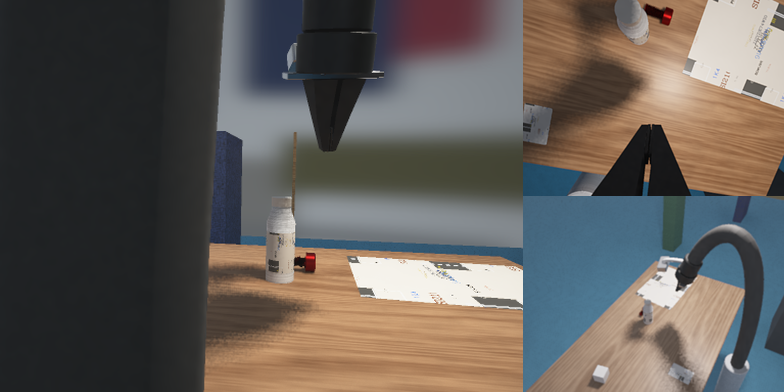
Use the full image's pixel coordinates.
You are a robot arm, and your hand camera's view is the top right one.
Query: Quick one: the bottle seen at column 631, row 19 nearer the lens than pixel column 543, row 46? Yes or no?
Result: yes
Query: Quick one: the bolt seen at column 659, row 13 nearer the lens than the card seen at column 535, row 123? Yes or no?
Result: yes
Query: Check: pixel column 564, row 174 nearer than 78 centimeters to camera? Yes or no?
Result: no
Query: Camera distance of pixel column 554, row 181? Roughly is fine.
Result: 143 centimeters
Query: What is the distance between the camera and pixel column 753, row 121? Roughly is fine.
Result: 32 centimeters
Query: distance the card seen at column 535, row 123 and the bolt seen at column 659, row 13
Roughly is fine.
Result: 34 centimeters
